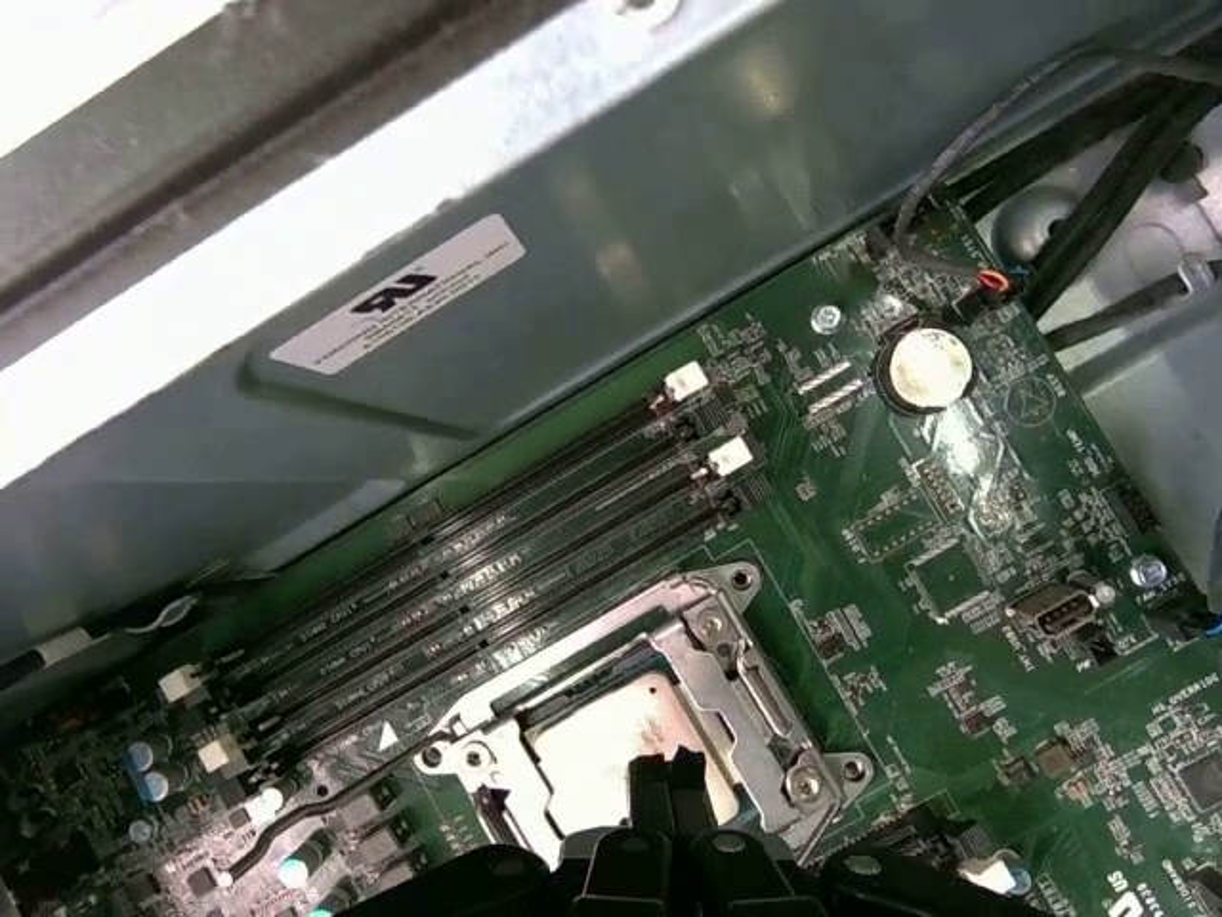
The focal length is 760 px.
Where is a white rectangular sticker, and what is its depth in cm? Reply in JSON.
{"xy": [482, 249], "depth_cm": 8.8}
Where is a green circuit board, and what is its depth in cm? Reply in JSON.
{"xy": [902, 533], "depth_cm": 19.1}
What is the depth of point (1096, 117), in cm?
20.1
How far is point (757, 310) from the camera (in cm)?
19.4
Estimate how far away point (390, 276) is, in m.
0.082
